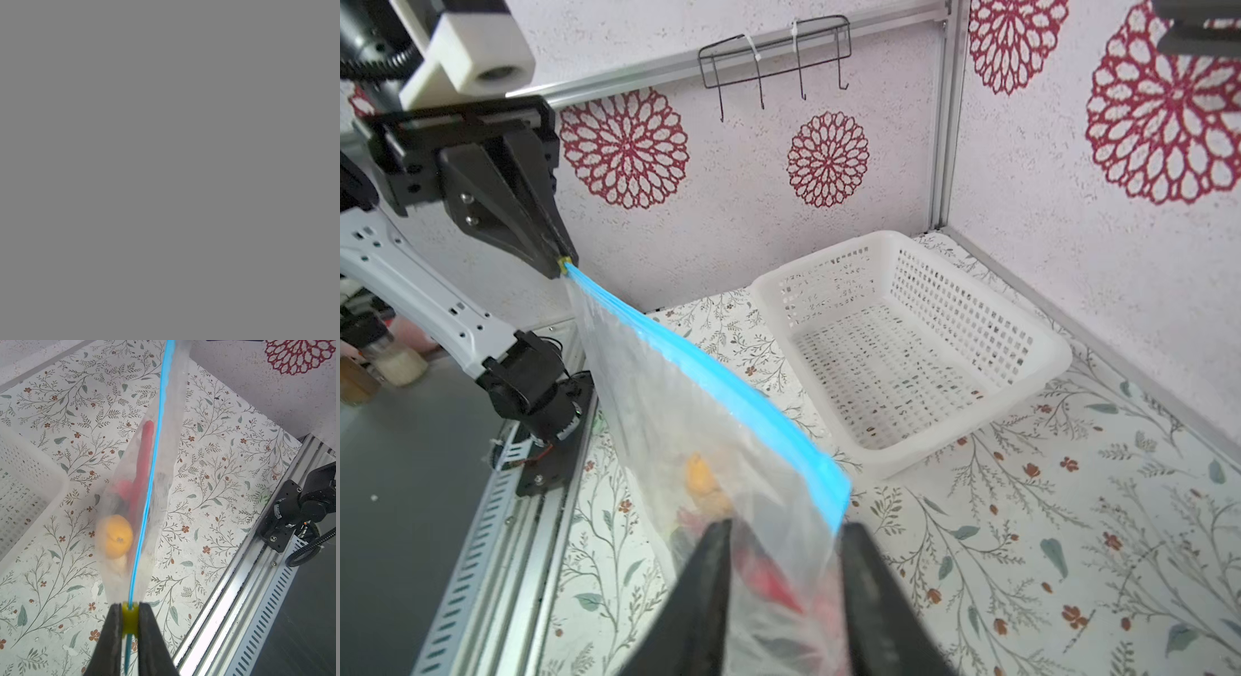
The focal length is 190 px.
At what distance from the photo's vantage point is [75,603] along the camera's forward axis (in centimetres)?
33.3

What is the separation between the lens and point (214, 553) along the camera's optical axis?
462mm

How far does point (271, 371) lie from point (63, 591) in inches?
31.89

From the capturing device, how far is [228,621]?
42.2cm

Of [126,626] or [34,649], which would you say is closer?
[126,626]

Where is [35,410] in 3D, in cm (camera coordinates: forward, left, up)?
(43.4, 34.9, 24.3)

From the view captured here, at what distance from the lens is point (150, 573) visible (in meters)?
0.39

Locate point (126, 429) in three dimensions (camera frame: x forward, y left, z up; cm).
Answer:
(50.2, 11.7, 20.4)

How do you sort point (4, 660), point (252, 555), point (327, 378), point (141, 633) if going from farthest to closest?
point (327, 378), point (252, 555), point (4, 660), point (141, 633)

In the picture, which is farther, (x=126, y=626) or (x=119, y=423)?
(x=119, y=423)

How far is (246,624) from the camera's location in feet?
1.42

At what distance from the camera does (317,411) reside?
2.179 feet

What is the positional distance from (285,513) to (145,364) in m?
0.58

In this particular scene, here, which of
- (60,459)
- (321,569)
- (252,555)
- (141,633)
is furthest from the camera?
(321,569)

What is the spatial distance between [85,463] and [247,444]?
47.2cm

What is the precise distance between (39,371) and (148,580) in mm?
616

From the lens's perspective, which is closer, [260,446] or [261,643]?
[261,643]

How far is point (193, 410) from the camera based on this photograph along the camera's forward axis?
1.966 ft

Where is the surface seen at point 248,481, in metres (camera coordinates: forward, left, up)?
(0.565, -0.209, 0.067)

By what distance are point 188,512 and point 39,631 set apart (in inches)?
15.00

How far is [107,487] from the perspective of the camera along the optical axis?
0.43 m

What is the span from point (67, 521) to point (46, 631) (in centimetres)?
19.4

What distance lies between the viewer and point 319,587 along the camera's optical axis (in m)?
0.52
